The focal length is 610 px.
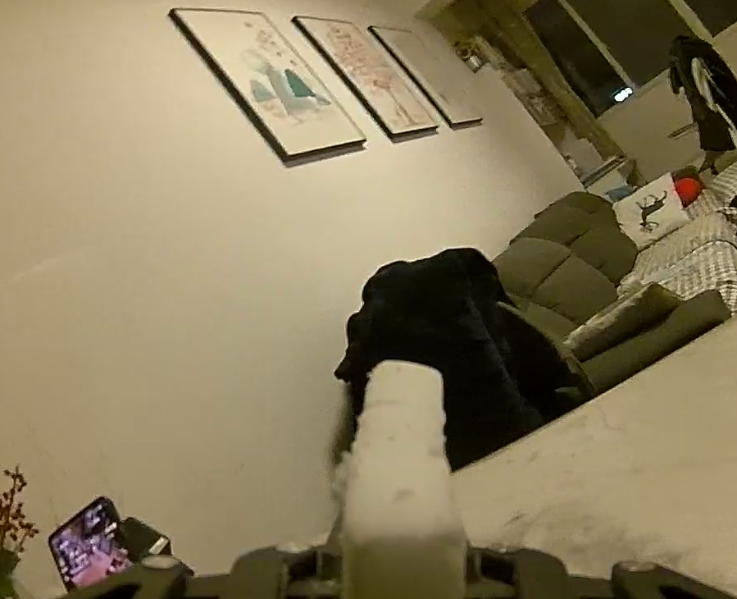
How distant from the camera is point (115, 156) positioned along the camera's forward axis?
138.6cm

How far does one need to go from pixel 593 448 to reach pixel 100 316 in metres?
1.010

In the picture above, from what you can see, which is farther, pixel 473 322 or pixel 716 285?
pixel 716 285

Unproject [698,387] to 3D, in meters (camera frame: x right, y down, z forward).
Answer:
(0.248, 0.061, 0.408)

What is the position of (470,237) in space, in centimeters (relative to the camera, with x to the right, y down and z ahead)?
(39.8, -24.8, 238.3)

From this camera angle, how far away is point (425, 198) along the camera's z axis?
229.7 centimetres

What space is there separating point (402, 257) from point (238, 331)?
2.522 feet

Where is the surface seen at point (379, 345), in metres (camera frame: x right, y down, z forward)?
(0.022, 0.094, 1.239)

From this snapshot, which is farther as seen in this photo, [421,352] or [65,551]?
[421,352]

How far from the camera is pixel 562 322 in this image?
6.230ft

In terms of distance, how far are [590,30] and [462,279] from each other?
3.714 metres

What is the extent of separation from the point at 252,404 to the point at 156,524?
0.362m

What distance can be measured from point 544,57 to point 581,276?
2.532 m

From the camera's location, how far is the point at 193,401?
3.914 ft

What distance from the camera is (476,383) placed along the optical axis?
115.5cm

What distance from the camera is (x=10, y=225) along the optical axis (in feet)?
3.622

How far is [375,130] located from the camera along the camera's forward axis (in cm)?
231.3

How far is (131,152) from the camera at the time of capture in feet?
4.685

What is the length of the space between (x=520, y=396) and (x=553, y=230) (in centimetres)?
168.7

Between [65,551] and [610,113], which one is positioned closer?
[65,551]

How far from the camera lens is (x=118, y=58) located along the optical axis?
5.167 ft

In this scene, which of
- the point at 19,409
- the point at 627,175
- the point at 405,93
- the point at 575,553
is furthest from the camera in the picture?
the point at 627,175

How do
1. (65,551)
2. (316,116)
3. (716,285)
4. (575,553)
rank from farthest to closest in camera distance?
(316,116) > (716,285) > (65,551) > (575,553)
